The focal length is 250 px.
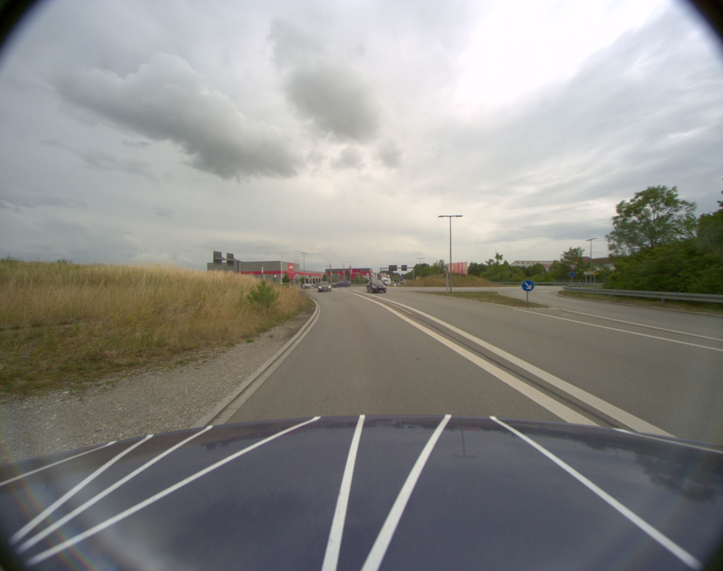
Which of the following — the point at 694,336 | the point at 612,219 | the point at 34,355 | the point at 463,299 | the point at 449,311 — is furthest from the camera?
the point at 612,219

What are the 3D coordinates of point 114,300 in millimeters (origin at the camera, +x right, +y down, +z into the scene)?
(-7026, 349, 7172)

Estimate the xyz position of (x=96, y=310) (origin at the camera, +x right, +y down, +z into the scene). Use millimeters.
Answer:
(-6925, 580, 6598)

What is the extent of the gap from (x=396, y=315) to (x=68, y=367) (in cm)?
1038

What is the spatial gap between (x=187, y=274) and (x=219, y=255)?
40532mm

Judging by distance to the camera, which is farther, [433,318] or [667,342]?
[433,318]

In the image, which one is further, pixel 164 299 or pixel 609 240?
pixel 609 240

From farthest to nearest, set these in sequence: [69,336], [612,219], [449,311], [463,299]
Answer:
1. [612,219]
2. [463,299]
3. [449,311]
4. [69,336]

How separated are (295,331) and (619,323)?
10.9 m

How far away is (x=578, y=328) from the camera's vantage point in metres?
7.93

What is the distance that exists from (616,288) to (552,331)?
16.7 metres

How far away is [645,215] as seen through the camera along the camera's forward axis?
814 inches

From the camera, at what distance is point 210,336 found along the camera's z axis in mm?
6591

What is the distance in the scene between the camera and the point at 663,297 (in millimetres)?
12723

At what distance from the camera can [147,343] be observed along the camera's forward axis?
5513 mm

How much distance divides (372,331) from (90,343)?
6.78 m

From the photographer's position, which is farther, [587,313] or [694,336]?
[587,313]

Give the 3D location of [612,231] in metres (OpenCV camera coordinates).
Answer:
(23.33, -5.26, 23.73)

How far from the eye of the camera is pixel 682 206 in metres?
19.4

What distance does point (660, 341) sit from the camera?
20.0 feet

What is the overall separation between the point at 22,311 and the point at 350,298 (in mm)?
19985

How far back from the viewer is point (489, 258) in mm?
71898

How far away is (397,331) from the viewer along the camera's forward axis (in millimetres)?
8484
